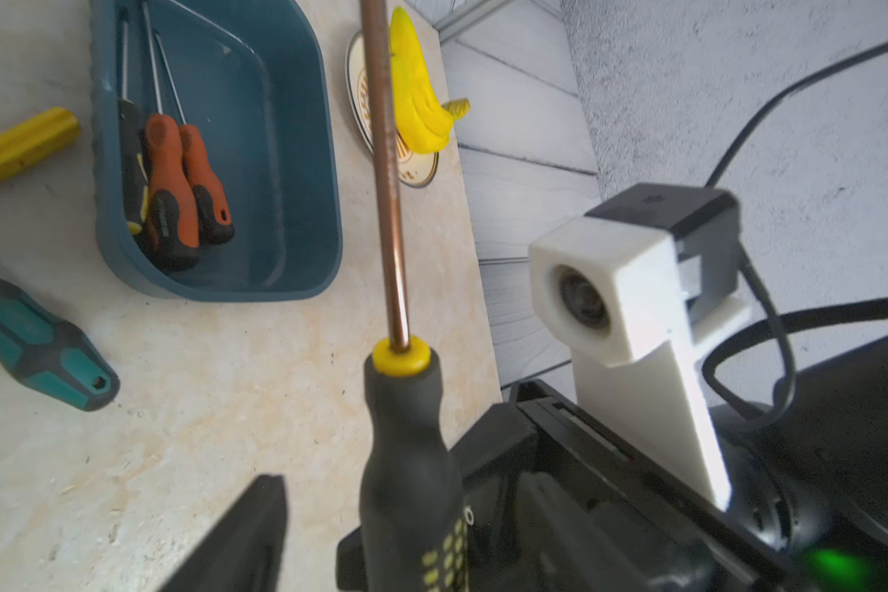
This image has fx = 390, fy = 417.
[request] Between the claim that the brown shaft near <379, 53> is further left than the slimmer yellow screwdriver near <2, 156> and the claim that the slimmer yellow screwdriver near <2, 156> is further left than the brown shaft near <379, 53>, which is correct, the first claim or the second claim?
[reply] the second claim
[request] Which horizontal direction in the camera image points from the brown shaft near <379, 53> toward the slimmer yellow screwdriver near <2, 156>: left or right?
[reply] left
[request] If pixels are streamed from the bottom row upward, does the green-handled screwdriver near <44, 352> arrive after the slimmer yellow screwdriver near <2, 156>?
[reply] no
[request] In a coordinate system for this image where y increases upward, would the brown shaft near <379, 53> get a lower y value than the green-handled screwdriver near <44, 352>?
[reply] no
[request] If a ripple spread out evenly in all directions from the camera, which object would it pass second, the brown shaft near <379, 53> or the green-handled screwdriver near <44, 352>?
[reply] the green-handled screwdriver
